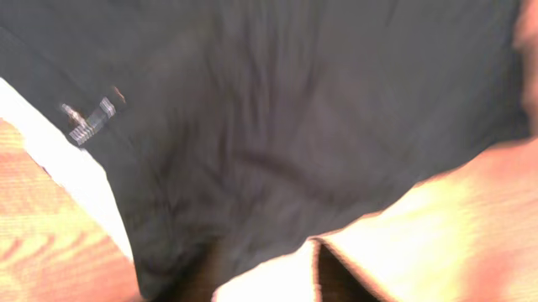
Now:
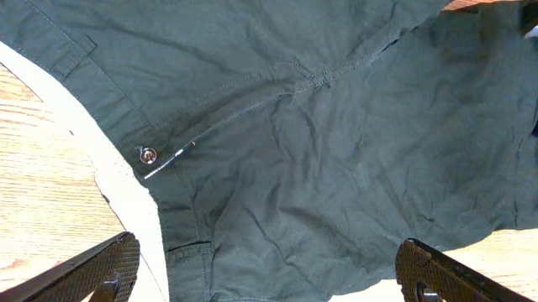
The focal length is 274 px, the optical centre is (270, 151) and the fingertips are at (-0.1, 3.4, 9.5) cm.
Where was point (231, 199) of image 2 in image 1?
[177, 155]
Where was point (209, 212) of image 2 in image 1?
[160, 170]
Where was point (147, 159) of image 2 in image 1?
[75, 123]
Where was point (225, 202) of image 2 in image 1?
[172, 159]
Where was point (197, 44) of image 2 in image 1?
out of view
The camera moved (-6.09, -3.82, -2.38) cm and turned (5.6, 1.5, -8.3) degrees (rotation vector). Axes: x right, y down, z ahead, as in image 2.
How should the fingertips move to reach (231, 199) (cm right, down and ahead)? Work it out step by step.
In image 1: (177, 155)
Lens distortion: small
With the camera's turn undone = (177, 155) rotated by (-5.6, -1.5, 8.3) degrees = (167, 168)
Disparity in x = 167 − 231 = -64 px
Pixels from centre = 167 − 270 = -103 px
Depth = (focal length × move right − pixels from centre × move ahead) / disparity = (274 × (-6.09) − (-103) × (-2.38)) / (-64) = (-1668.66 − 245.14) / (-64) = -1913.8 / (-64) = 29.9 cm
Right of the camera = (x − centre x) × depth / focal length = (231 − 270) × 29.9 / 274 = -4.3 cm
Down from the camera = (y − centre y) × depth / focal length = (199 − 151) × 29.9 / 274 = 5.2 cm
Offset = (right, down, depth) − fingertips = (-4.3, 5.2, 29.9) − (-0.1, 3.4, 9.5) = (-4.2, 1.8, 20.4) cm
Between the fingers? no
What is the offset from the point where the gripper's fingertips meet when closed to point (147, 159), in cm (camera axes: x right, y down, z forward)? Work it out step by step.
In image 1: (75, 123)
Lens distortion: small
With the camera's turn undone = (75, 123) rotated by (-5.6, -1.5, 8.3) degrees = (70, 121)
Disparity in x = 70 − 147 = -77 px
Pixels from centre = 70 − 270 = -200 px
Depth = (focal length × move right − pixels from centre × move ahead) / disparity = (274 × (-6.09) − (-200) × (-2.38)) / (-77) = (-1668.66 − 476) / (-77) = -2144.66 / (-77) = 27.9 cm
Right of the camera = (x − centre x) × depth / focal length = (147 − 270) × 27.9 / 274 = -12.5 cm
Down from the camera = (y − centre y) × depth / focal length = (159 − 151) × 27.9 / 274 = 0.8 cm
Offset = (right, down, depth) − fingertips = (-12.5, 0.8, 27.9) − (-0.1, 3.4, 9.5) = (-12.4, -2.6, 18.4) cm
Between the fingers? no
